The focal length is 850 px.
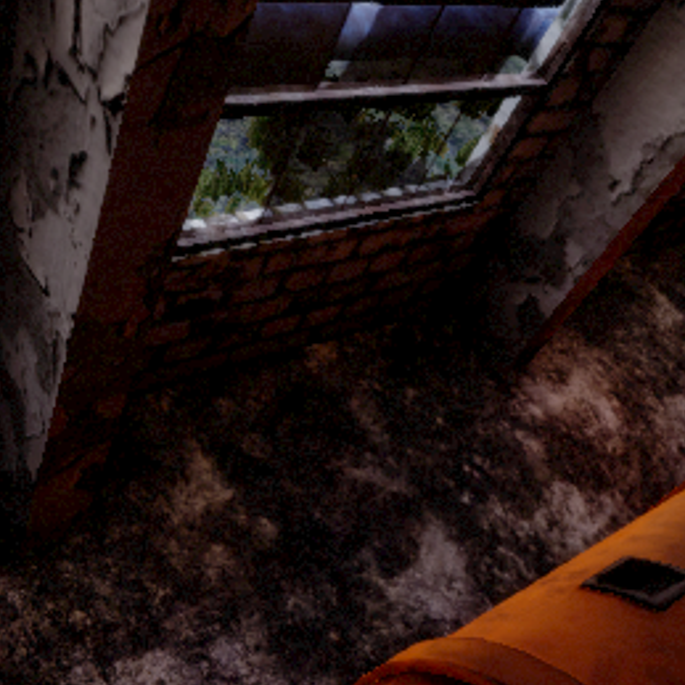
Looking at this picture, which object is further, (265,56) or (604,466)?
(265,56)

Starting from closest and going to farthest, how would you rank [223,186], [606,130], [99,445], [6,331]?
[6,331] → [99,445] → [606,130] → [223,186]

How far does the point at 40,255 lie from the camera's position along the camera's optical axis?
358 centimetres

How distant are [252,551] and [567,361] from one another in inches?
160

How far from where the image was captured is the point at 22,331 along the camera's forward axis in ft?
13.0

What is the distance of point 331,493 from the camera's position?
6.06m

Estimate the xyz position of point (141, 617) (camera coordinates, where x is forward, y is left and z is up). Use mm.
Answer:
(4868, 1205, -1644)

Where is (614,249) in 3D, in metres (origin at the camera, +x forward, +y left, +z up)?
(6.86, -2.11, 0.70)

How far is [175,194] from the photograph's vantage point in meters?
3.26

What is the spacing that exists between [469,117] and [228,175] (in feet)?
14.8

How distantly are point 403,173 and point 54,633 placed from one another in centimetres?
701

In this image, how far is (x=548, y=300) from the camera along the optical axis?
7178 mm

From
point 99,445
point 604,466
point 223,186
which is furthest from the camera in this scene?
point 223,186

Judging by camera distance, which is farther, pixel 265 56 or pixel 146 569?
pixel 265 56

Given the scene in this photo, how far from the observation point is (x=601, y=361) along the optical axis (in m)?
8.45

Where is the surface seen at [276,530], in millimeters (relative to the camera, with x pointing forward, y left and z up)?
(5661, 461, -1287)

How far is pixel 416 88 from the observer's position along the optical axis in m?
5.20

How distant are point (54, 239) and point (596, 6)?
12.9ft

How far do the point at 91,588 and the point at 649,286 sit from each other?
23.4 ft

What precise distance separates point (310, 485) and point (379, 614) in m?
1.04

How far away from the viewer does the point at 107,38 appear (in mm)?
2775

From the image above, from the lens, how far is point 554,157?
6.87m

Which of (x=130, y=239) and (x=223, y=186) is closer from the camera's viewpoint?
(x=130, y=239)
